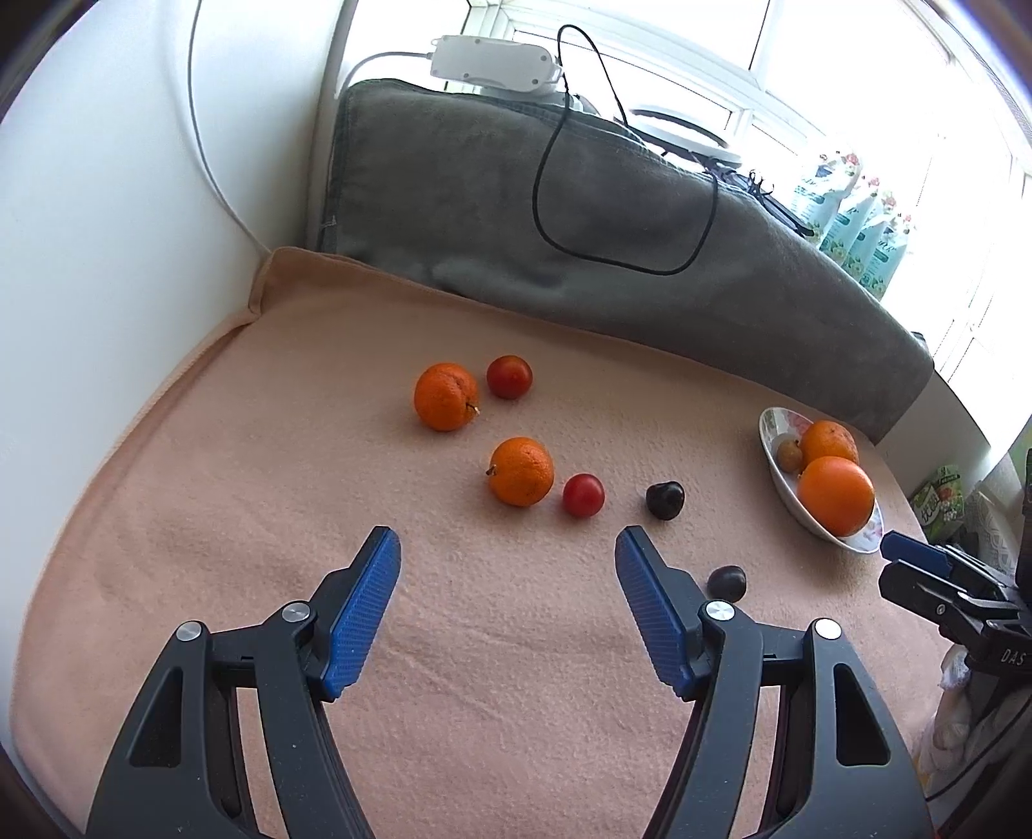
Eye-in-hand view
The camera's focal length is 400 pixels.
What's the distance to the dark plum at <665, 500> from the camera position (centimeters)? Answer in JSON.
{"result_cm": 22.2}

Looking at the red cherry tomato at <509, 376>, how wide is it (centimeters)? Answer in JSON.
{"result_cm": 3.2}

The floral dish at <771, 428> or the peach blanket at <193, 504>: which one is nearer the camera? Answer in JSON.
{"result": "peach blanket"}

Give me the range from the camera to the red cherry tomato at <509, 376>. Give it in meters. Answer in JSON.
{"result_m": 0.265}

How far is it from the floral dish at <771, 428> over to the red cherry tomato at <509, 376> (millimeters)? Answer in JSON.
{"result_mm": 253}

